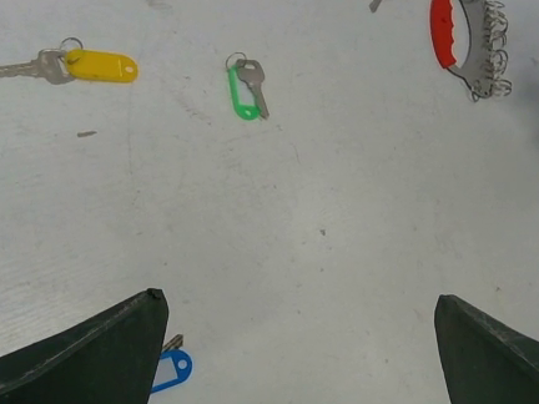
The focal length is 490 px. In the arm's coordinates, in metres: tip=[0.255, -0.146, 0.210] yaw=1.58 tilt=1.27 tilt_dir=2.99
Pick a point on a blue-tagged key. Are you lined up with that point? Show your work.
Blue-tagged key: pixel (174, 369)
Where the gripper would land if it went straight down: (170, 363)
Gap right in the picture ≈ 0.003 m
Gap up in the picture ≈ -0.003 m
Picture right, in the arm's axes = (cos(yaw), sin(yaw)) = (cos(1.58), sin(1.58)) = (-0.009, 1.000)
Picture up, in the arm's axes = (-sin(yaw), cos(yaw)) = (-1.000, -0.009)
Move = gap right × picture right + gap up × picture up = 0.003 × (-0.009, 1.000) + (-0.003) × (-1.000, -0.009) = (0.003, 0.003) m
Goal = tip + move = (0.255, -0.146) + (0.003, 0.003) = (0.258, -0.143) m
Length of the move = √(0.003² + 0.003²) = 0.004 m
Lined up (within 0.02 m)? 0.004 < 0.02, so yes
